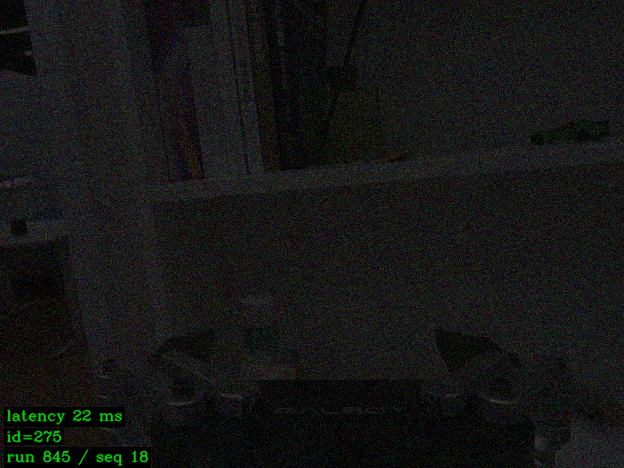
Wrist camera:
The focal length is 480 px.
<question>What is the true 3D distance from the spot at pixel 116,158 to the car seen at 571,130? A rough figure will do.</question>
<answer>It comes to 635 mm.</answer>
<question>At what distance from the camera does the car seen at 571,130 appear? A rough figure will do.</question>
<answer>The camera is 529 mm from the car seen at 571,130.</answer>
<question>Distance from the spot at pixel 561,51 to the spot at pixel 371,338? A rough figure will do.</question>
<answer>Around 499 mm, point to point.</answer>
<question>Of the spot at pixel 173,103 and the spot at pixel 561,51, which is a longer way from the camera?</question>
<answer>The spot at pixel 561,51, by depth.</answer>
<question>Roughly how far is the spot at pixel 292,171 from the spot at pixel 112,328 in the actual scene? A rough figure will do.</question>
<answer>Somewhere around 475 mm.</answer>
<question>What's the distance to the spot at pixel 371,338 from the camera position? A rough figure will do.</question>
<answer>It's about 759 mm away.</answer>
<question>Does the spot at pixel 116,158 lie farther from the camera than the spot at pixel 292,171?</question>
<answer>yes</answer>
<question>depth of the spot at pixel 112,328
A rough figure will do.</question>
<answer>It's 790 mm away.</answer>
